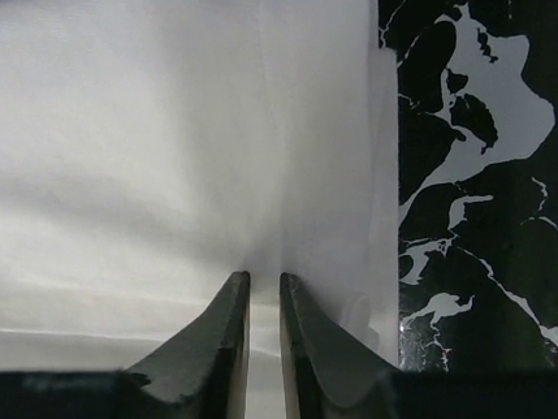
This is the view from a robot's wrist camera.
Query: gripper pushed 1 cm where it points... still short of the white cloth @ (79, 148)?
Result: Yep.
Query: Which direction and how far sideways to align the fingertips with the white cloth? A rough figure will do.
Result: 5 cm left.
